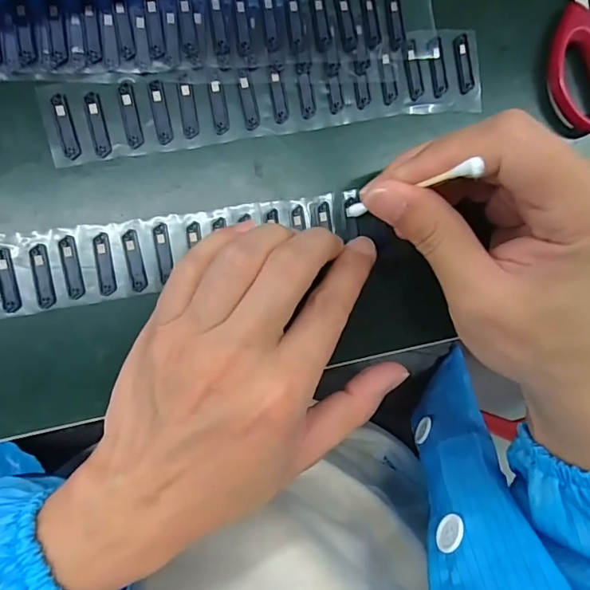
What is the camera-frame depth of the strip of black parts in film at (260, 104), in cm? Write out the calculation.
Opposite edges: (43, 125), (480, 67)
Real span across the line of sight ~ 20.3 cm
Span in the image = sqrt((480 - 43)**2 + (125 - 67)**2) = 441 px
Focal length ~ 480 px
Depth = focal length * real span / span in the image = 480 * 20.3 / 441 = 22.1 cm
